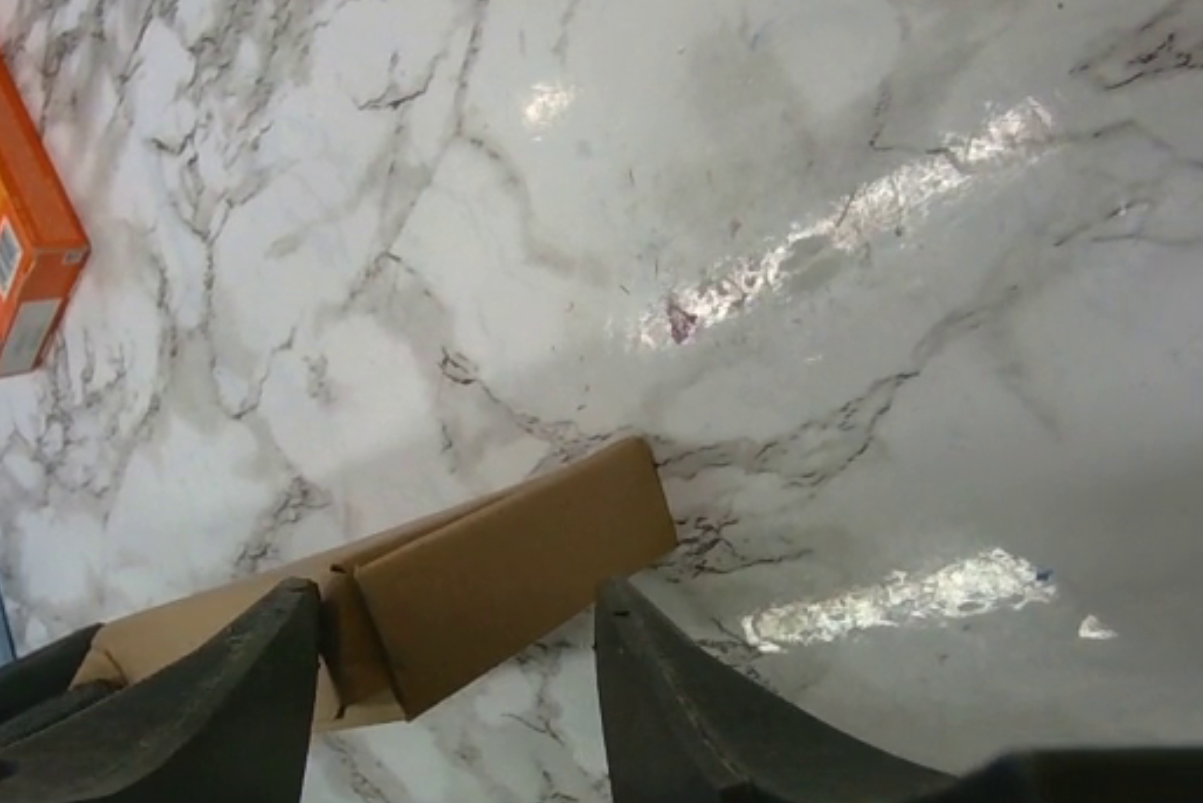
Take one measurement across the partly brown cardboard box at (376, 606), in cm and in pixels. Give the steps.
Physical span: about 3.1 cm
Opposite edges: (354, 543), (415, 715)
Span in pixels = sqrt((415 - 354)^2 + (715 - 543)^2) = 182 px
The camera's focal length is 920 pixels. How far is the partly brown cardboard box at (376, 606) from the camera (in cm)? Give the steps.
Depth = focal length * physical span / span in pixels = 920 * 3.1 / 182 = 15.7 cm
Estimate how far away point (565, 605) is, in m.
0.179
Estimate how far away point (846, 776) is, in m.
0.072
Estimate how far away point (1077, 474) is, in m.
0.148
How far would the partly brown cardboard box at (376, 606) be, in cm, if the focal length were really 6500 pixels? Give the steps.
Depth = focal length * physical span / span in pixels = 6500 * 3.1 / 182 = 110.7 cm
